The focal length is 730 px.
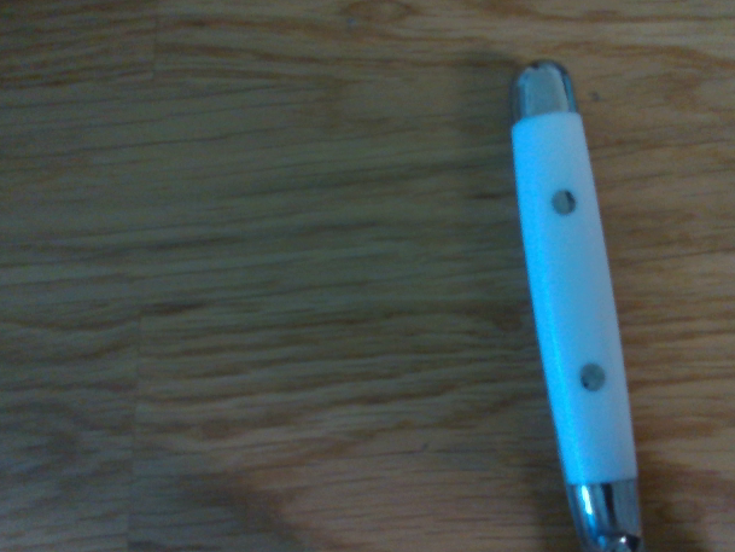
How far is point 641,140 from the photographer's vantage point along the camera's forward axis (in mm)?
161

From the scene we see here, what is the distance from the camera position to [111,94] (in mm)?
167

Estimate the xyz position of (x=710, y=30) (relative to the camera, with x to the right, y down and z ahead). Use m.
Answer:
(0.077, -0.055, 0.165)

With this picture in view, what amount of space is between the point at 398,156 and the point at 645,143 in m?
0.05

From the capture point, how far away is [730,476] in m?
0.15

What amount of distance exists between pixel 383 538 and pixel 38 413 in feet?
0.25

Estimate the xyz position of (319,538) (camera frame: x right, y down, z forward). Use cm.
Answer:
(-1.0, 5.3, 14.9)

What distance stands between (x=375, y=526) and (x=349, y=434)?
0.02 m

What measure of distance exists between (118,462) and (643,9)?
151mm

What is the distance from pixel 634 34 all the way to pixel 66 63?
0.423 feet

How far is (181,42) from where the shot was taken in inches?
6.65

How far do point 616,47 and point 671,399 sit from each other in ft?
0.26

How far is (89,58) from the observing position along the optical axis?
16.9 centimetres

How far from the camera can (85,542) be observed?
150 millimetres

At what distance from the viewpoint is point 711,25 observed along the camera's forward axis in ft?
0.54

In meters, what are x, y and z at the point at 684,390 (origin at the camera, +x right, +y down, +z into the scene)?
(0.065, 0.024, 0.151)

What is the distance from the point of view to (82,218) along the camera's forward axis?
16.2cm

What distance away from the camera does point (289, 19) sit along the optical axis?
6.65 inches
